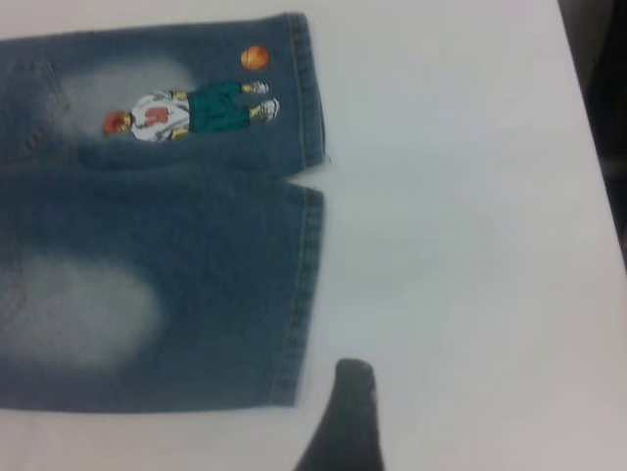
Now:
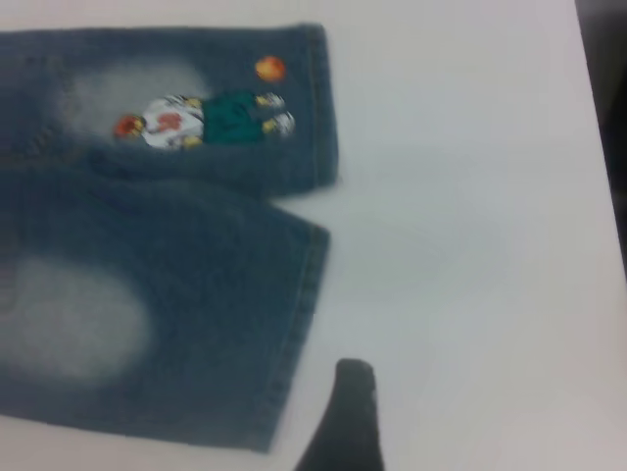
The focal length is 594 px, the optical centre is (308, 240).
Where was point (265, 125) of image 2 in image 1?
[252, 111]
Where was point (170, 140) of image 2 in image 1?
[159, 133]
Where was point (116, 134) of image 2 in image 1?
[105, 131]
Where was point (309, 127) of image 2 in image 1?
[294, 110]
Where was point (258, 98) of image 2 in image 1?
[244, 87]
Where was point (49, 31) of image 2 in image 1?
[36, 38]
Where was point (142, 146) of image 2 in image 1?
[131, 141]
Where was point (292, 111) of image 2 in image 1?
[278, 97]
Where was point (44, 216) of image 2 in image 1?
[42, 213]
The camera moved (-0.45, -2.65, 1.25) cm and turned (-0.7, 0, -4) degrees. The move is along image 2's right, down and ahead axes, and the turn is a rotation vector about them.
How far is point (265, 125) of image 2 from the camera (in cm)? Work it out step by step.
Match in image 1: (252, 111)
Lens distortion: small
Corrected for the turn = (252, 111) rotated by (0.7, 0, 4) degrees = (261, 100)
Parallax in y = 100 - 125 = -25 px
Pixels from centre = 100 - 240 = -140 px
Depth = (focal length × move down - pixels from centre × move ahead) / parallax = (594 × (-2.65) - (-140) × 1.25) / (-25) = (-1574.1 - (-175)) / (-25) = -1399.1 / (-25) = 56.0 cm
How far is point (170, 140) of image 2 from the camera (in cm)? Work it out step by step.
Match in image 1: (159, 133)
Lens distortion: small
Corrected for the turn = (159, 133) rotated by (0.7, 0, 4) degrees = (167, 115)
Parallax in y = 115 - 140 = -25 px
Pixels from centre = 115 - 240 = -125 px
Depth = (focal length × move down - pixels from centre × move ahead) / parallax = (594 × (-2.65) - (-125) × 1.25) / (-25) = (-1574.1 - (-156.25)) / (-25) = -1417.85 / (-25) = 56.7 cm
